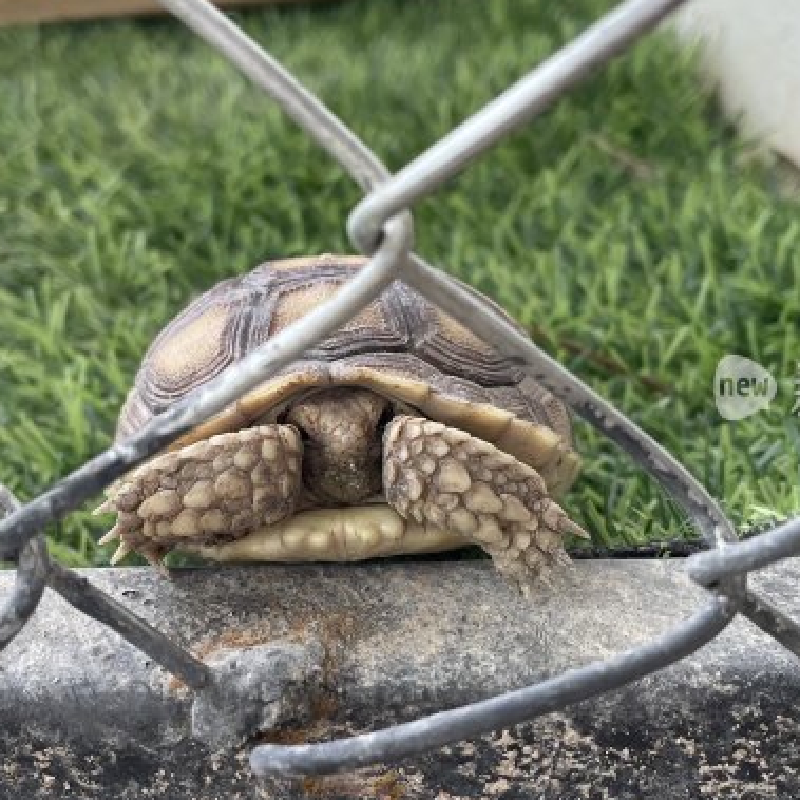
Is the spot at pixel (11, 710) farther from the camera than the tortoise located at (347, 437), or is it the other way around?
tortoise located at (347, 437)
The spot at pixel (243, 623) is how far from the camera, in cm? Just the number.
19.5
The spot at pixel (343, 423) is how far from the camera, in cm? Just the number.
22.6
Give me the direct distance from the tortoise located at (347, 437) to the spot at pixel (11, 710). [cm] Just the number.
6.2
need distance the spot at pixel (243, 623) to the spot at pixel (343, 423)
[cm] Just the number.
4.0
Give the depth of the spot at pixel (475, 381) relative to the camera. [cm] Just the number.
23.0
